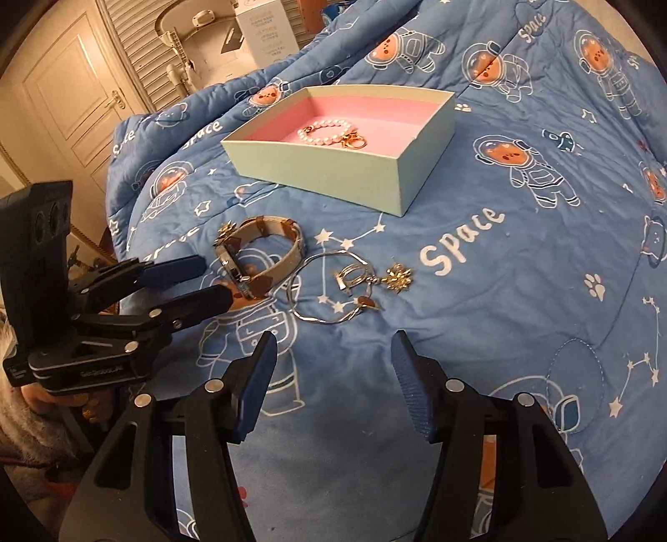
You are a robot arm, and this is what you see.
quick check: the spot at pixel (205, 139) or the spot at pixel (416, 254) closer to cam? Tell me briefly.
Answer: The closer one is the spot at pixel (416, 254).
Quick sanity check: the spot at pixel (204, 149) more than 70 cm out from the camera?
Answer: nope
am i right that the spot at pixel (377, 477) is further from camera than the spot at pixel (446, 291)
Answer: nope
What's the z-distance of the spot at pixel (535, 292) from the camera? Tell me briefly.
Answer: That's 11.5 cm.
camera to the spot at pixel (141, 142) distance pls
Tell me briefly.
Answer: That's 28.2 cm.
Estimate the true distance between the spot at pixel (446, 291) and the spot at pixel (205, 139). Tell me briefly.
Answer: Around 38.0 cm, point to point.
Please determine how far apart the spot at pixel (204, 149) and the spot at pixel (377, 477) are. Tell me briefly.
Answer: About 40.6 cm apart.
